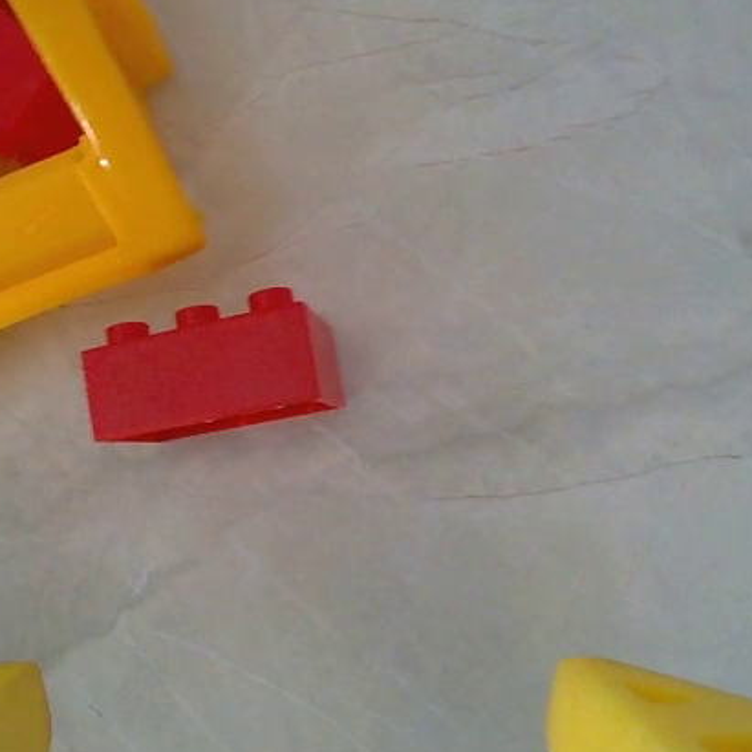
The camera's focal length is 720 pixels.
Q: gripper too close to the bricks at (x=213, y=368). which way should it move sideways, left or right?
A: Right
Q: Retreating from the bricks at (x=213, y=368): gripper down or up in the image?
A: Down
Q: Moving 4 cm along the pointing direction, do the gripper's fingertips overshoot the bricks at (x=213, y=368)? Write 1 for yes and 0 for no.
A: 0
